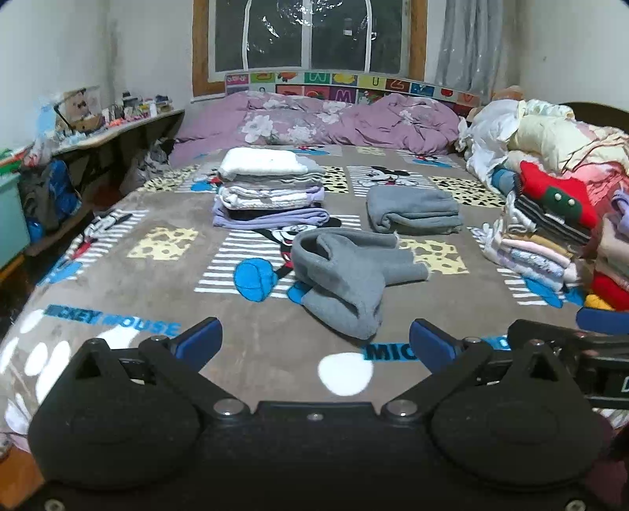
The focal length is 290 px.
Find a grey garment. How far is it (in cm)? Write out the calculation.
Pixel: (348, 267)
Edge pixels: (307, 230), (381, 301)
Span in pixels = sqrt((381 - 307)^2 + (301 - 230)^2) = 103 px
Actual span ≈ 15.2 cm
Distance = focal length * actual span / span in pixels = 290 * 15.2 / 103 = 42.8 cm
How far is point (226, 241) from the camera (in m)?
0.61
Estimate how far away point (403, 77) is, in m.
1.60
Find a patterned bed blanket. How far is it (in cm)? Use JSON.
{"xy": [418, 125], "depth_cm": 141.4}
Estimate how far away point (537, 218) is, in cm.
45.6
